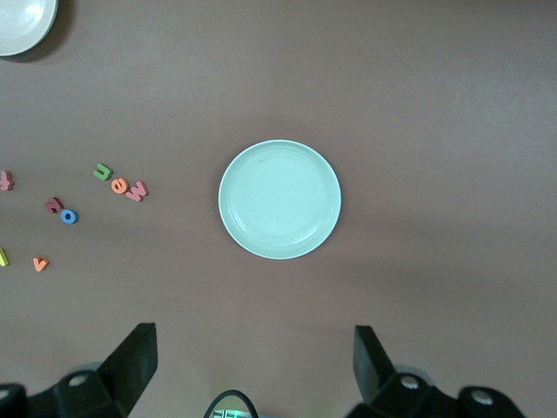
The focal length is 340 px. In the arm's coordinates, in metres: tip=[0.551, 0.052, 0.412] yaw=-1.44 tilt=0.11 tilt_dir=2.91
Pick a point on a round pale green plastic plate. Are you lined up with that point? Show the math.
Round pale green plastic plate: pixel (279, 192)
Where the gripper would land: (281, 193)
Offset right in the image ≈ -0.002 m
Offset up in the image ≈ 0.002 m
Image right, in the arm's axes = (cos(yaw), sin(yaw)) = (cos(-1.44), sin(-1.44)) = (0.130, -0.991)
Image up, in the arm's axes = (-sin(yaw), cos(yaw)) = (0.991, 0.130)
Move = offset right · image right + offset up · image up = -0.002 · (0.130, -0.991) + 0.002 · (0.991, 0.130) = (0.002, 0.002) m
Target = tip + move = (0.551, 0.052) + (0.002, 0.002) = (0.553, 0.054) m
Length of the move = √(0.002² + 0.002²) = 0.003 m
Lined up (within 0.02 m)? 0.003 < 0.02, so yes
